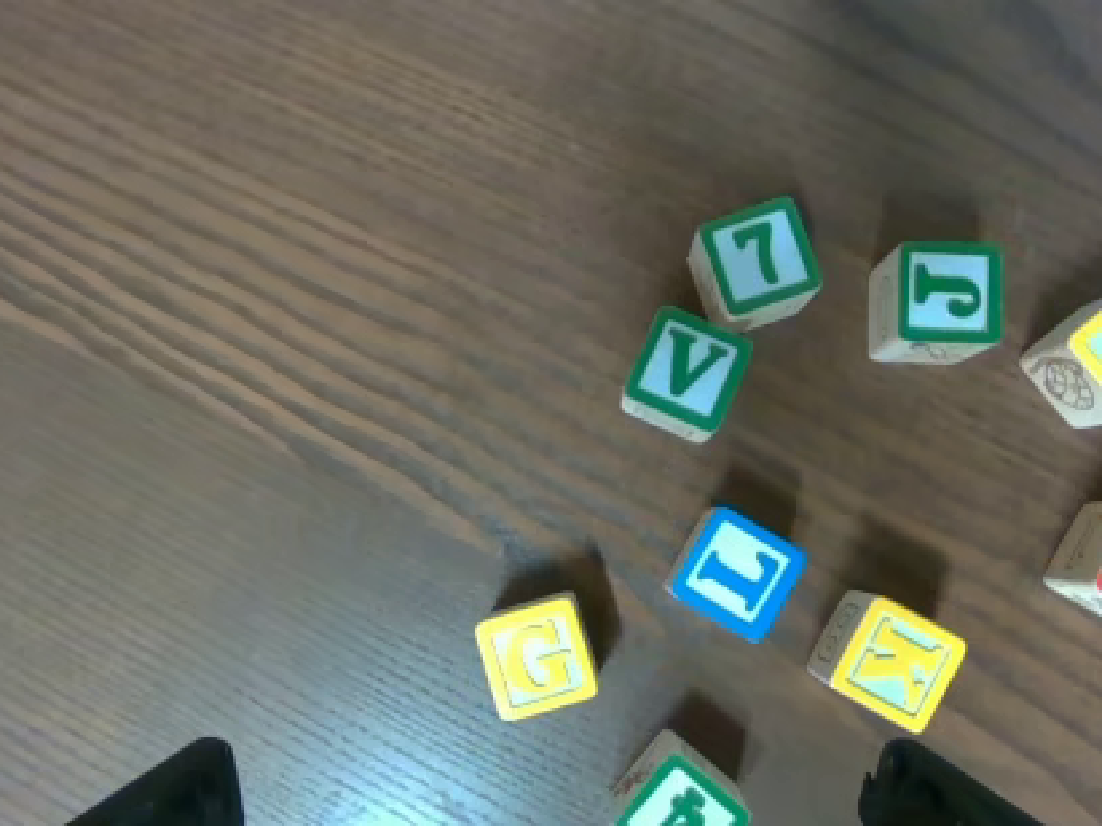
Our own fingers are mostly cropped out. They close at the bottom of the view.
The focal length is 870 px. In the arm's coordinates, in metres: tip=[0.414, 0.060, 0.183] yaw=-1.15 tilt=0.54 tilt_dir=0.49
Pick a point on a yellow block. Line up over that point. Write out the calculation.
Yellow block: at (534, 655)
Spot straight below the gripper: (560, 646)
Error right in the picture ≈ -0.008 m
Error up in the picture ≈ -0.003 m
Picture right, in the arm's axes = (cos(yaw), sin(yaw)) = (cos(-1.15), sin(-1.15)) = (0.408, -0.913)
Picture up, in the arm's axes = (-sin(yaw), cos(yaw)) = (0.913, 0.408)
Move = error right × picture right + error up × picture up = -0.008 × (0.408, -0.913) + (-0.003) × (0.913, 0.408) = (-0.006, 0.006) m
New position = tip + move = (0.414, 0.060) + (-0.006, 0.006) = (0.408, 0.066) m
Length of the move = √((-0.006)² + 0.006²) = 0.008 m
Lined up before the move (within 0.02 m)? 0.008 < 0.02, so yes
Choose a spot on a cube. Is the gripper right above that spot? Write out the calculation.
Cube: at (749, 256)
Spot straight below the gripper: (560, 646)
Error right in the picture ≈ 0.055 m
Error up in the picture ≈ 0.115 m
Picture right, in the arm's axes = (cos(yaw), sin(yaw)) = (cos(-1.15), sin(-1.15)) = (0.408, -0.913)
Picture up, in the arm's axes = (-sin(yaw), cos(yaw)) = (0.913, 0.408)
Move = error right × picture right + error up × picture up = 0.055 × (0.408, -0.913) + 0.115 × (0.913, 0.408) = (0.127, -0.003) m
New position = tip + move = (0.414, 0.060) + (0.127, -0.003) = (0.541, 0.057) m
Length of the move = √(0.127² + (-0.003)²) = 0.127 m
Lined up (within 0.02 m)? 0.127 ≥ 0.02, so no
